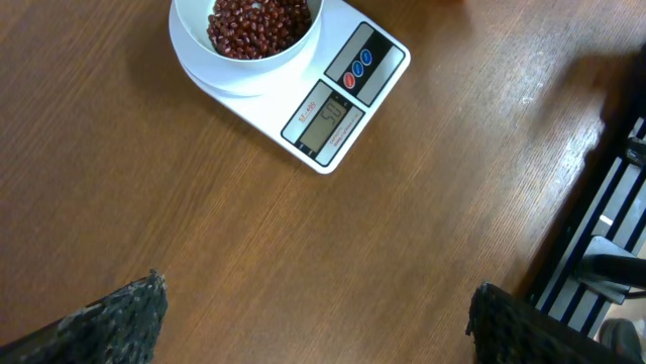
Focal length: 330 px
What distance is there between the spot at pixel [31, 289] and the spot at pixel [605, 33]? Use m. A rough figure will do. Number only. 0.65
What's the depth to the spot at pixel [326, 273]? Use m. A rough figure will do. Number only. 0.32
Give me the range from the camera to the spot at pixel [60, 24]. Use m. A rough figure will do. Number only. 0.35
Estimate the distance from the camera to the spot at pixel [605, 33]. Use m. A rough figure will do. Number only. 0.35
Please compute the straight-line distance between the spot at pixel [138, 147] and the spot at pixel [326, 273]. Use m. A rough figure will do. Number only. 0.23
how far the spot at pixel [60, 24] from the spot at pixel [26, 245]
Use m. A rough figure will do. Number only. 0.23
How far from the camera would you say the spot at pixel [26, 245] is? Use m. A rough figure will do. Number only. 0.32
